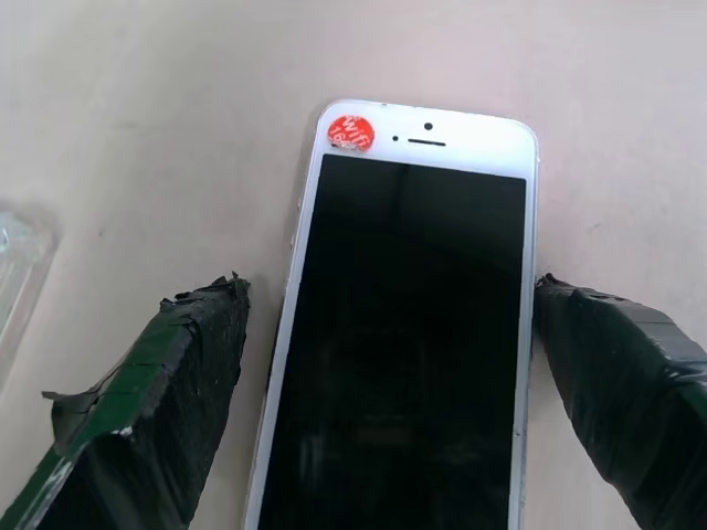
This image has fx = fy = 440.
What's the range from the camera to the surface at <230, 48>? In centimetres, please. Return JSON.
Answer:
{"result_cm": 12.8}
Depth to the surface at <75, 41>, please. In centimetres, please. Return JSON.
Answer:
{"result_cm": 13.0}
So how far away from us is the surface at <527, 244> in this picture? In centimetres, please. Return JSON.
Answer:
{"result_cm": 10.3}
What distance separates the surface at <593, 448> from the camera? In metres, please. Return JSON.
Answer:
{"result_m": 0.073}
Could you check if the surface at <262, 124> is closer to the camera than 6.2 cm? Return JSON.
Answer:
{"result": false}
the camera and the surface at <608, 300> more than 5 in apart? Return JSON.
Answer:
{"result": false}
